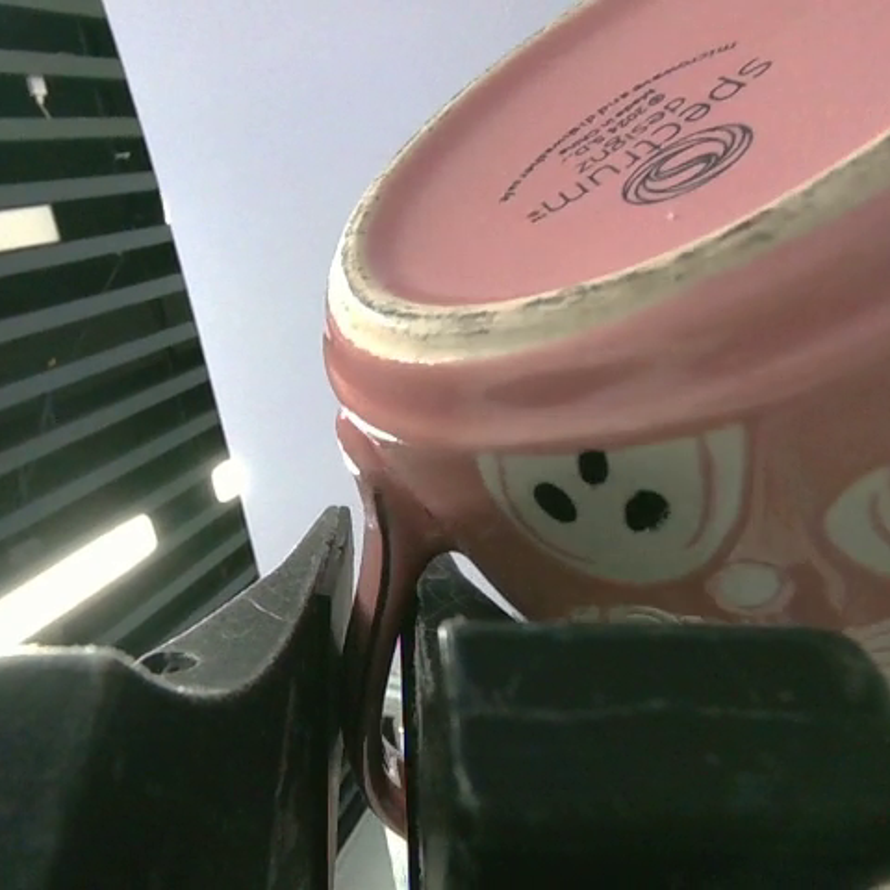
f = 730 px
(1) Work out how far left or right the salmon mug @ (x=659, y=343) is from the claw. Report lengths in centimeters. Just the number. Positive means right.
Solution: +3
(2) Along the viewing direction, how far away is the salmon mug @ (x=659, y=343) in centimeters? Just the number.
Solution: 8
